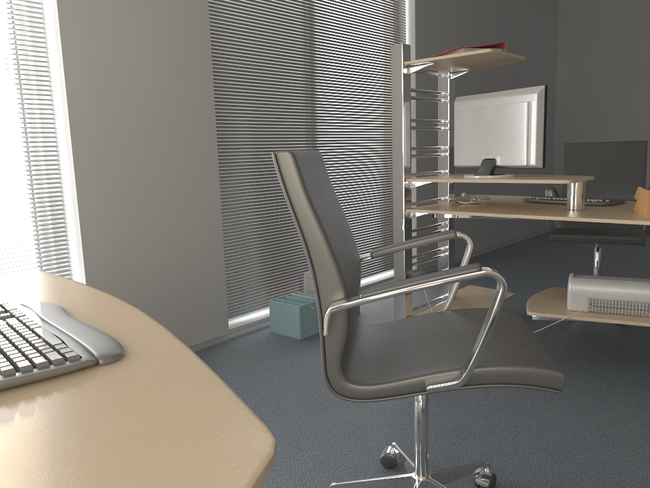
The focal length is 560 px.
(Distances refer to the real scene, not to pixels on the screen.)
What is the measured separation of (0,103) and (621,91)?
6.21m

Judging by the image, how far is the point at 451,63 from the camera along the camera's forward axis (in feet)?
9.32

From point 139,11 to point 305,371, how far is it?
1888 mm

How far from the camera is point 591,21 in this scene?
20.9ft

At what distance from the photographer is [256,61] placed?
10.9 ft

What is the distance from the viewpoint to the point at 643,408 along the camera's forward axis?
7.29ft

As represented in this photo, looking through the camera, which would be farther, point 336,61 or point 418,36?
point 418,36

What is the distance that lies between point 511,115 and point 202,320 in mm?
1913

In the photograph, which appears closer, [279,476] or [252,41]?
[279,476]

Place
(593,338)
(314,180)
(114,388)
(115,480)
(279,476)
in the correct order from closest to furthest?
(115,480)
(114,388)
(314,180)
(279,476)
(593,338)

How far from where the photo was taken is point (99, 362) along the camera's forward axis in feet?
2.78

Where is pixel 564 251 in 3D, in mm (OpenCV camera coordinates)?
(2360, 72, 5545)

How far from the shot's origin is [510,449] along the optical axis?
196cm

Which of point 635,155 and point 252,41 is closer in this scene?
point 252,41

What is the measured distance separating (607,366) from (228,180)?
2.19 meters

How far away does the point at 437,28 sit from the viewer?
465cm

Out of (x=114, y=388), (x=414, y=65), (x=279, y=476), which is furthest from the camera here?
(x=414, y=65)

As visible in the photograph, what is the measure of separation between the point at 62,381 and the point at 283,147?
2858mm

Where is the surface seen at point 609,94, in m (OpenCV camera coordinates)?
(3.22, -1.68, 6.36)

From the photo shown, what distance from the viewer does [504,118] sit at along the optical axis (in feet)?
8.87

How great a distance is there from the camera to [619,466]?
1831 millimetres

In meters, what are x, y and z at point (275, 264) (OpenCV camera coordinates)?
(-0.31, 0.13, 3.58)

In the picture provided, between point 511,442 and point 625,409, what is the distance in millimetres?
569
